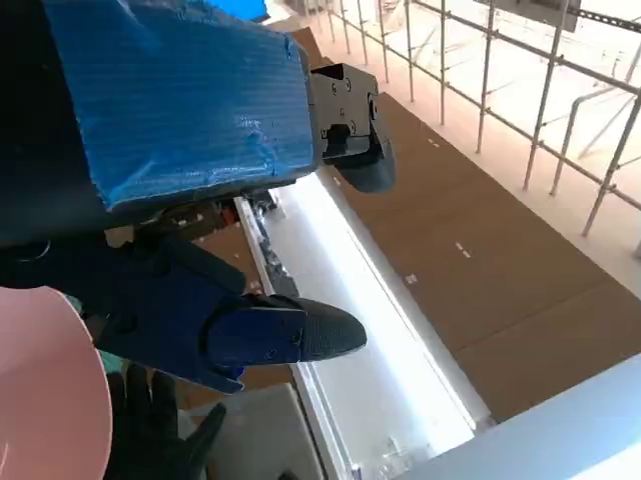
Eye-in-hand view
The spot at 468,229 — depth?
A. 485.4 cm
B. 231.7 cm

B. 231.7 cm

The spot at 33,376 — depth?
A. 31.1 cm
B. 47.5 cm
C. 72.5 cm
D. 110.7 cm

A. 31.1 cm

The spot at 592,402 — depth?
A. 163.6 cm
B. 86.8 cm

B. 86.8 cm

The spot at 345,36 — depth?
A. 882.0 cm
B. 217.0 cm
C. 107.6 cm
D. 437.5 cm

D. 437.5 cm

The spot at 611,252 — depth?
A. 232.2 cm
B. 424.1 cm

A. 232.2 cm

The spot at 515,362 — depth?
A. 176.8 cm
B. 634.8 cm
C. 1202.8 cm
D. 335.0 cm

A. 176.8 cm

